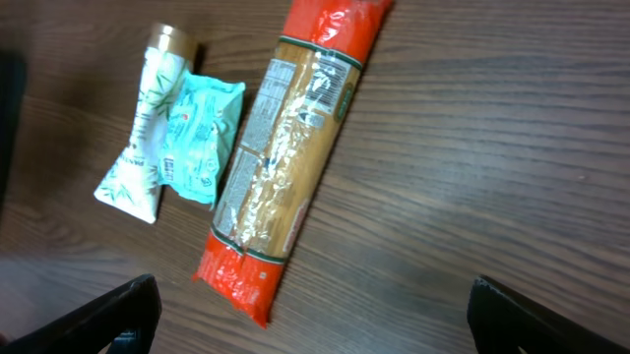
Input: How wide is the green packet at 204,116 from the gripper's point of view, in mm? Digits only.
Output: 70
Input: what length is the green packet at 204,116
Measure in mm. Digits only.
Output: 128
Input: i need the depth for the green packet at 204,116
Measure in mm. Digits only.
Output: 318
